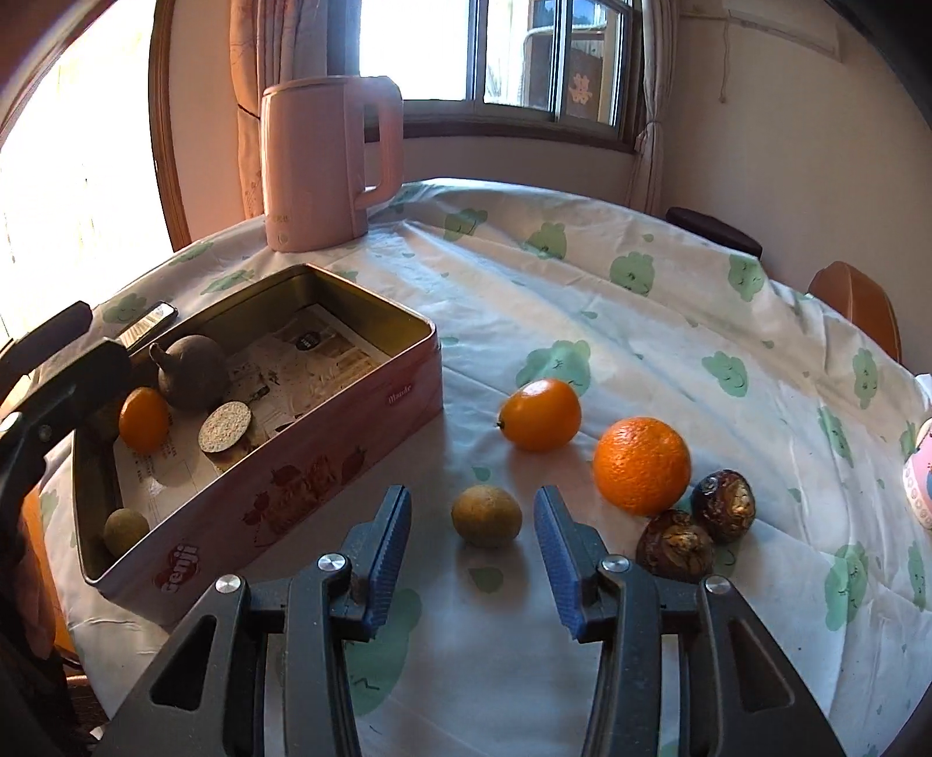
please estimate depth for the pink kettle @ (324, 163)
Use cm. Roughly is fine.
31
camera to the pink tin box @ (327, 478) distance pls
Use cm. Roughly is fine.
14
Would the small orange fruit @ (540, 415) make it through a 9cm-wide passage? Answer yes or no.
Yes
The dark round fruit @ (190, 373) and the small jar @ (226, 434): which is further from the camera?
dark round fruit
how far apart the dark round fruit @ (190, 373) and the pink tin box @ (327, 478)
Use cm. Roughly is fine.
11
